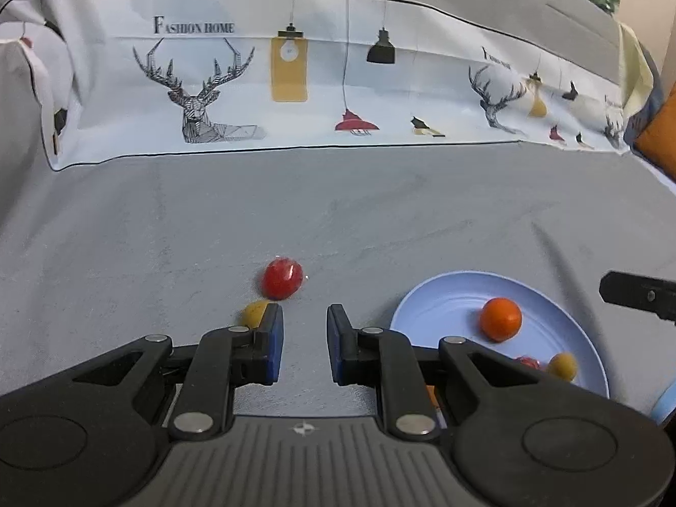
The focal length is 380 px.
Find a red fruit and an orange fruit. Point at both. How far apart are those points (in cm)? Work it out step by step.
Red fruit: at (282, 277), depth ≈ 29.0 cm
Orange fruit: at (500, 318), depth ≈ 27.2 cm
Offset across the image ≈ 17.9 cm
Depth offset = 29.0 - 27.2 = 1.8 cm
Distance = √(offset across the image² + depth offset²) = √(17.9² + 1.8²) = 18.0 cm
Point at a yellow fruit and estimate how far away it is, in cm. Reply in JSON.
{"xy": [561, 365], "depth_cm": 23.8}
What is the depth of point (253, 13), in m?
0.528
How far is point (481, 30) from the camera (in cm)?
65.7
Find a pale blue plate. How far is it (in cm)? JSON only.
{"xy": [446, 305], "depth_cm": 30.1}
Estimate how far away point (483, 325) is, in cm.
28.1
